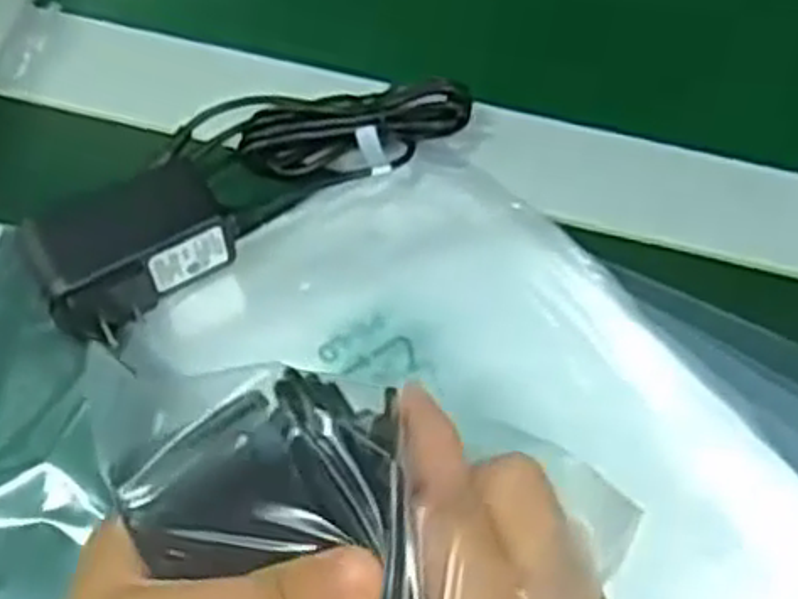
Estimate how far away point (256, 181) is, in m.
0.411
